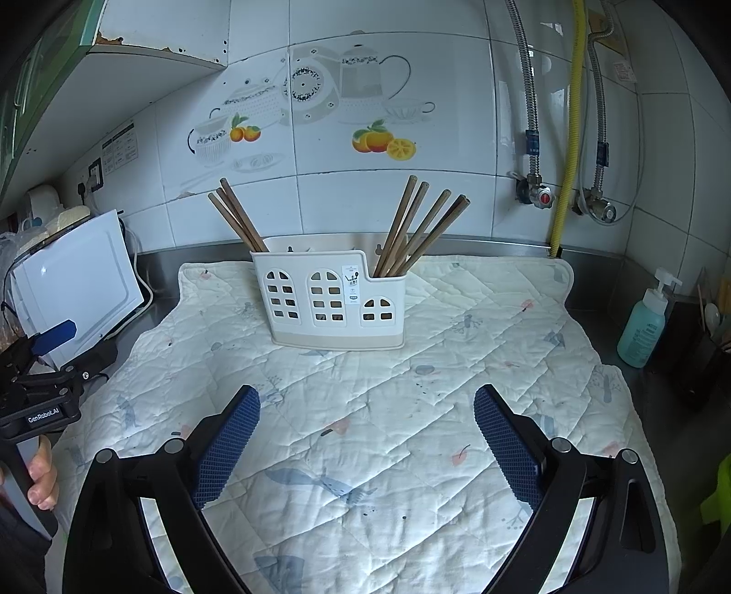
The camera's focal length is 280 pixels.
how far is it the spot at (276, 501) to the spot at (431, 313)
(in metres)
The Euclidean distance from the spot at (276, 501) to the spot at (431, 313) measures 0.350 meters.
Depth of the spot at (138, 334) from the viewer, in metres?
The distance from the camera to the spot at (138, 334) comes out to 0.457 meters.
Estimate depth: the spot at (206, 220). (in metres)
The picture puts the spot at (206, 220) at a depth of 0.504 meters.
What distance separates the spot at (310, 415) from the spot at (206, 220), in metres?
A string stretched from the spot at (310, 415) to the spot at (206, 220) would measure 0.453 meters.
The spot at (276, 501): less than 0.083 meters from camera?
no
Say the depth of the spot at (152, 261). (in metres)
The spot at (152, 261) lies at roughly 0.549 meters from the camera.
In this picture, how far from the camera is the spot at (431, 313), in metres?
From the viewpoint of this photo, the spot at (431, 313) is 0.445 meters away.
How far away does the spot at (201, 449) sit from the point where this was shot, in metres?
The camera sees the spot at (201, 449) at a depth of 0.065 meters.
